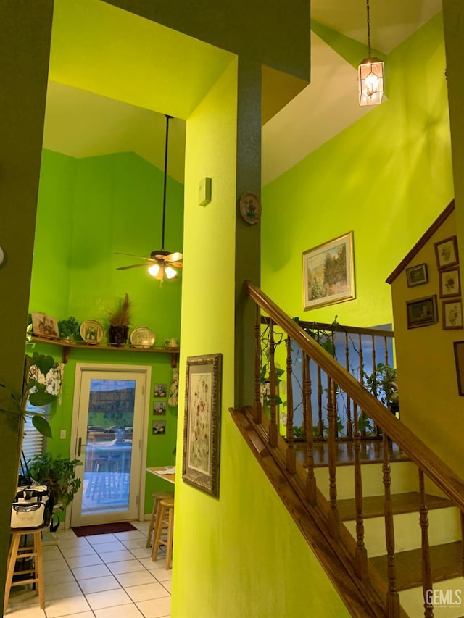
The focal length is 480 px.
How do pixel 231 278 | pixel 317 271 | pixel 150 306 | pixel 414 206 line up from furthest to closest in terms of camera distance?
1. pixel 150 306
2. pixel 317 271
3. pixel 414 206
4. pixel 231 278

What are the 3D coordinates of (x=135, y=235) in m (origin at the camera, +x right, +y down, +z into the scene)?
(-1.57, -1.19, 7.86)

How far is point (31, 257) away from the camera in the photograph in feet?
7.23

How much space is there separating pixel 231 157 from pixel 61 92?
357 cm

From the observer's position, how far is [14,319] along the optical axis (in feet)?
7.00

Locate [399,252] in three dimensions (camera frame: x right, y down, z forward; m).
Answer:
(1.83, -0.62, 5.25)

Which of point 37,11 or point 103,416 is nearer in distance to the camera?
point 37,11

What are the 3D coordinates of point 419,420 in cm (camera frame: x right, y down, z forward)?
(130, 77, 333)

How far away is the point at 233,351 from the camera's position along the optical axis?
295 cm

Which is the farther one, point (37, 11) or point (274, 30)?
point (274, 30)

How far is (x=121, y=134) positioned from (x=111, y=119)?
1.76ft

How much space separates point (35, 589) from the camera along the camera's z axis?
478 centimetres

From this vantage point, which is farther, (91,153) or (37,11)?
(91,153)

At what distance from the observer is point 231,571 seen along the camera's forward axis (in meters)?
2.72

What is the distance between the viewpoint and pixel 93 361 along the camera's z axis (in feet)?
23.7

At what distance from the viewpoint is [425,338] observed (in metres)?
3.34

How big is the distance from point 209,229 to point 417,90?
11.0 feet

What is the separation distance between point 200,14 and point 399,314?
245 centimetres

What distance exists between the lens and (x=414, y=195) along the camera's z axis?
5.15 metres

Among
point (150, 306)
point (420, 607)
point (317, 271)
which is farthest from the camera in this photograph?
point (150, 306)

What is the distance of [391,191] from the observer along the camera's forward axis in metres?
5.45

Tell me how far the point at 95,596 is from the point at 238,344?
331 cm

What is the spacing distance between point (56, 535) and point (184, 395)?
4175mm
